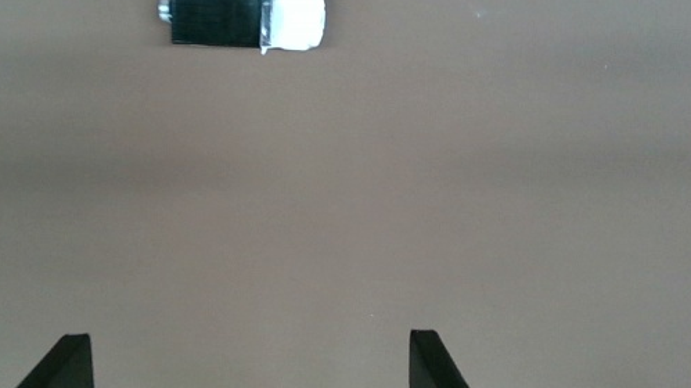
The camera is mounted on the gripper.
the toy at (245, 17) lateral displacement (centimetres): 2.3 to the left
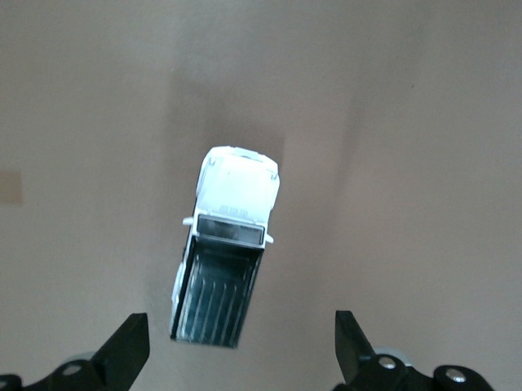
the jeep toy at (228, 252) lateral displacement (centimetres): 1.0 to the left
